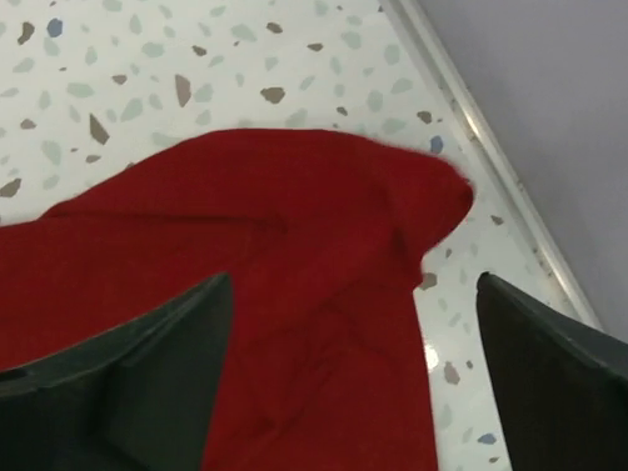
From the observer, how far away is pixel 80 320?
1.278 ft

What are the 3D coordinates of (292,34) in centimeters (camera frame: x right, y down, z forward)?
(-1.8, -17.3, 42.0)

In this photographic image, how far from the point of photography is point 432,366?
406 mm

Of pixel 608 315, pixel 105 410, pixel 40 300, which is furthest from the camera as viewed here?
pixel 608 315

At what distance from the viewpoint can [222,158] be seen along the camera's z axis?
0.404m

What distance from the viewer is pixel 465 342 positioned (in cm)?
40.9

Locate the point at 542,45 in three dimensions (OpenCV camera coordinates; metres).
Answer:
(0.168, -0.140, 0.345)

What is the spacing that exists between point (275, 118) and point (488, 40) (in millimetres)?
192

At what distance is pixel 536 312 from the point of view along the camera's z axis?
0.344 feet

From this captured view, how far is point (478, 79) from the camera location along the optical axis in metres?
0.436

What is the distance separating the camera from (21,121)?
0.404 m

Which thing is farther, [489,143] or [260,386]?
[489,143]

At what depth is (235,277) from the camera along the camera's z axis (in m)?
0.397

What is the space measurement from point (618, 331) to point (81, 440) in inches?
18.41

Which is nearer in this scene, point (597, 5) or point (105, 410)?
point (105, 410)

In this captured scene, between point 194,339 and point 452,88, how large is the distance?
0.380 m

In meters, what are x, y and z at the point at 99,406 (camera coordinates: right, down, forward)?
(-0.032, 0.026, 0.077)

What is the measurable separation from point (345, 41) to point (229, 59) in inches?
3.95

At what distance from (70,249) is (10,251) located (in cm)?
4.2

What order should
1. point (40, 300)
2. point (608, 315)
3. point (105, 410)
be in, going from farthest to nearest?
1. point (608, 315)
2. point (40, 300)
3. point (105, 410)

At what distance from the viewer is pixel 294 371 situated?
1.293 feet

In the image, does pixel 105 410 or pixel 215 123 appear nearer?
pixel 105 410

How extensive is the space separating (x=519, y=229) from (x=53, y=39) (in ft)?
1.382
